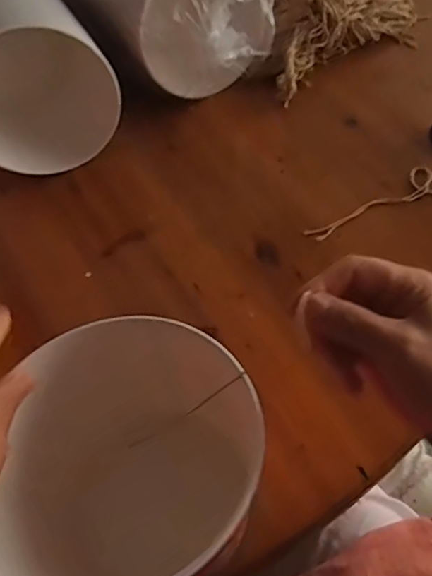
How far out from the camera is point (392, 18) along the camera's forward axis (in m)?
0.728

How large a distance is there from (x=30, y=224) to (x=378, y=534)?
49.4cm

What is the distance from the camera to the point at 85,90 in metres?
0.587

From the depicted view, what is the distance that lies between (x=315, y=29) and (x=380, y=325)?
22.30 inches

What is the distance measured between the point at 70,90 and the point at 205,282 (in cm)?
25.4

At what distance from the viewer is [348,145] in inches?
24.18

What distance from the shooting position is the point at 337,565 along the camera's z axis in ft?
1.646

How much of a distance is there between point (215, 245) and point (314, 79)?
0.306m

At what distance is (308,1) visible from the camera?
693mm

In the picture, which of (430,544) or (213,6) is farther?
(213,6)

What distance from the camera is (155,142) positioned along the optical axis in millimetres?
650

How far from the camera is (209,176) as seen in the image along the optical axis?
607 millimetres

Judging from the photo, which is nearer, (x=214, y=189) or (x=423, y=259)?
(x=423, y=259)

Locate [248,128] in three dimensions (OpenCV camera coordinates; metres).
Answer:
(0.044, -0.196, 0.650)

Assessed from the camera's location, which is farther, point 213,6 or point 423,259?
point 213,6

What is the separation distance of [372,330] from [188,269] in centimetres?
30.4

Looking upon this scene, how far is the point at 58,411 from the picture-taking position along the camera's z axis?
336 mm

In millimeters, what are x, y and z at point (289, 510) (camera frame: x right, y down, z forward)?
(56, 168, 382)

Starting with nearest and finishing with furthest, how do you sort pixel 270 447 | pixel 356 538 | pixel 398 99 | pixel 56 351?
pixel 56 351
pixel 270 447
pixel 356 538
pixel 398 99

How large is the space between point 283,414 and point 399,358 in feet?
0.636

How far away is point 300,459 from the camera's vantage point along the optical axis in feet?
1.327

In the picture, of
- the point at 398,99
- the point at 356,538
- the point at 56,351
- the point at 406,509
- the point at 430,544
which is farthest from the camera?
the point at 398,99

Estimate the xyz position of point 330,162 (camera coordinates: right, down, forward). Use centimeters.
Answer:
(13.5, -14.7, 60.1)
